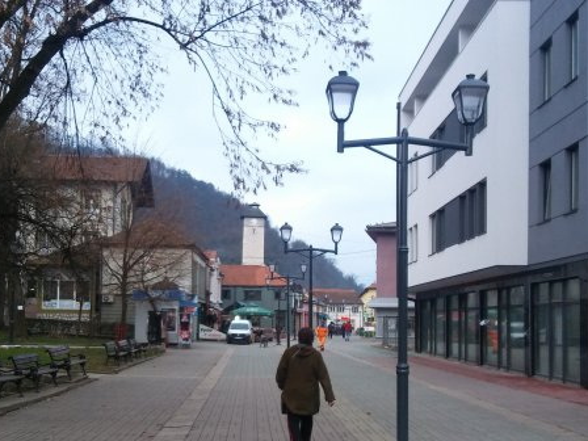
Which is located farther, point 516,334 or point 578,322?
point 516,334

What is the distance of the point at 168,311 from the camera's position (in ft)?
164

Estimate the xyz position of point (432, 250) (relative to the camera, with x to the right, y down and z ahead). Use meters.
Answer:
(5.80, 1.24, 37.90)

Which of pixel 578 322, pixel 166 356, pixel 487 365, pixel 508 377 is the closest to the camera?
pixel 578 322

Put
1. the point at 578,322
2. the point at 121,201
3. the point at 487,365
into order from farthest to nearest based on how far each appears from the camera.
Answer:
the point at 121,201, the point at 487,365, the point at 578,322

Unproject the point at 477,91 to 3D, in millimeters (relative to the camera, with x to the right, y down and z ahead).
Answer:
(2189, -1546, 10825)

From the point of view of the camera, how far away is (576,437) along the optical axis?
1233 cm

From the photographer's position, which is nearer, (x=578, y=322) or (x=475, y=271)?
(x=578, y=322)

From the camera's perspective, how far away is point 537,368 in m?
24.8

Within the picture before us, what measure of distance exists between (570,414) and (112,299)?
43.2 m

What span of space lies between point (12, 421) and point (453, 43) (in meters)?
25.7

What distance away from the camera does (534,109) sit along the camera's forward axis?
24833 mm

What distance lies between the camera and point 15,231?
18364mm

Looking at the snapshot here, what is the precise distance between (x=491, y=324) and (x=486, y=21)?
32.5 ft

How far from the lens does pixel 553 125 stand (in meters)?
23.2

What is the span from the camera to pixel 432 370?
28.9 meters

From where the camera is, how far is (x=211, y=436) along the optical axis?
12.3 m

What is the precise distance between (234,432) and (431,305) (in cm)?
3001

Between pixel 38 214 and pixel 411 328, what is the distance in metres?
37.4

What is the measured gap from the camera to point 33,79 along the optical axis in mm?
13879

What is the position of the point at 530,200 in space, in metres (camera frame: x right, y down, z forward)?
(6.54, -0.56, 25.04)

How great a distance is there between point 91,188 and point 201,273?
50.4m

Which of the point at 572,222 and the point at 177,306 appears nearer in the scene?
the point at 572,222
